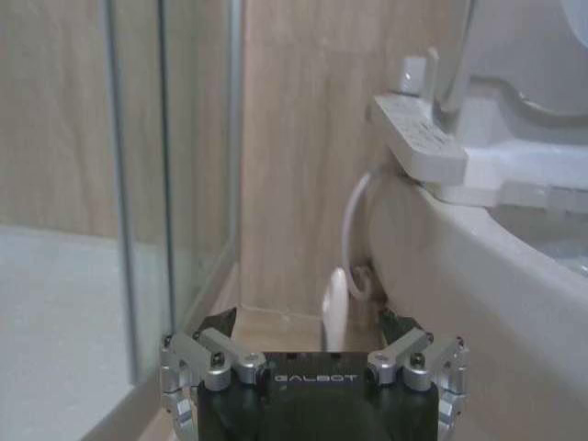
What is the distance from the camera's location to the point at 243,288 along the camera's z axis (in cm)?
88.9

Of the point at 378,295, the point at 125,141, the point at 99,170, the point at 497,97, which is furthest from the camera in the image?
the point at 99,170

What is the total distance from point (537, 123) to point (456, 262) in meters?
0.246

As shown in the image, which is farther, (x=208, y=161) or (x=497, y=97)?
(x=208, y=161)

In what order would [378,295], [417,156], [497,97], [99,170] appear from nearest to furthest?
[417,156], [497,97], [378,295], [99,170]

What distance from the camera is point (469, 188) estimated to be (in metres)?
0.425

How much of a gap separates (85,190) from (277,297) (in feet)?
1.971

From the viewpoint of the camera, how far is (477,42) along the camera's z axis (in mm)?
423

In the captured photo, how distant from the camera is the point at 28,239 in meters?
0.897

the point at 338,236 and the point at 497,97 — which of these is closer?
the point at 497,97

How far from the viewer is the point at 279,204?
32.99 inches

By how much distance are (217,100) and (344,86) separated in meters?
0.329

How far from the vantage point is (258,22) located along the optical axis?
2.490 feet

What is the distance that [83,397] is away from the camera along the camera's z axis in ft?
1.455

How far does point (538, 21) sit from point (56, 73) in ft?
3.430

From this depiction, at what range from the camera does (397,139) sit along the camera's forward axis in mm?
390

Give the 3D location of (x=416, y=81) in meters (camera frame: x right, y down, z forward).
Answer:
(0.250, -0.216, 0.596)

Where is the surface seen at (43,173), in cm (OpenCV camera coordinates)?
(-71.5, -11.0, 85.6)

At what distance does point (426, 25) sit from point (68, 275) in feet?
3.336

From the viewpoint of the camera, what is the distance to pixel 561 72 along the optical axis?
16.57 inches

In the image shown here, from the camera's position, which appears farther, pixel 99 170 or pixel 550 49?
pixel 99 170

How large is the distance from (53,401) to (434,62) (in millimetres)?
727

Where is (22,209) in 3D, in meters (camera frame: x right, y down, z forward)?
(-0.802, -0.033, 0.887)
